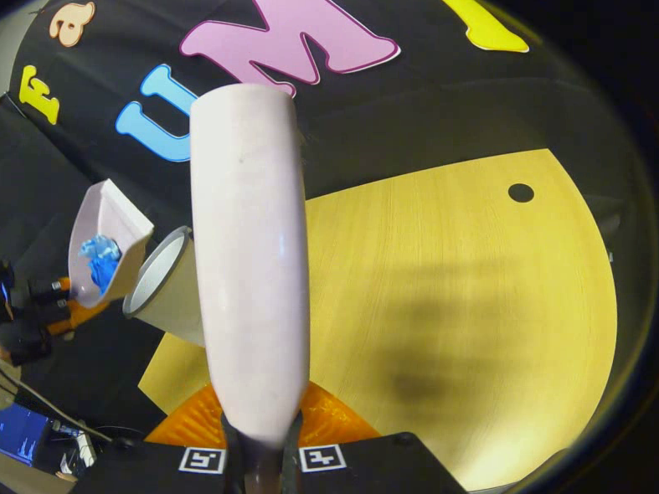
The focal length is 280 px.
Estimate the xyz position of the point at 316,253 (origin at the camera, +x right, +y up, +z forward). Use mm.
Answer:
(-32, -18, 695)

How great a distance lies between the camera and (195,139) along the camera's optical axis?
3.36 inches

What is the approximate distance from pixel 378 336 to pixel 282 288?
0.391 m

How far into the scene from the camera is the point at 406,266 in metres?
0.509

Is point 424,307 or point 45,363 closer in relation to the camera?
point 424,307

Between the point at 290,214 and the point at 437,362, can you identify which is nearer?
the point at 290,214

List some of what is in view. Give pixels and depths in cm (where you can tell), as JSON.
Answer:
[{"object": "broom", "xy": [248, 251], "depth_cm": 8.1}, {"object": "white garbage bin", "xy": [168, 289]}]

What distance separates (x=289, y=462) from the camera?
0.058m

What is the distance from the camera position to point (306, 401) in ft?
0.325

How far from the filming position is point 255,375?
82 millimetres

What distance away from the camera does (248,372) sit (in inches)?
3.20

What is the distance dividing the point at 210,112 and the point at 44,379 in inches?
67.05

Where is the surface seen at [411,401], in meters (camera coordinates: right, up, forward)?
(0.137, -0.240, 0.316)

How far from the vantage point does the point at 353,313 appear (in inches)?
19.53

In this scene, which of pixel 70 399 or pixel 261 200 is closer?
pixel 261 200

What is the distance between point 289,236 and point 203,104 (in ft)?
0.224

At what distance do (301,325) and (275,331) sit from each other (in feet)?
0.036

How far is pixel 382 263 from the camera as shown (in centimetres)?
55.0
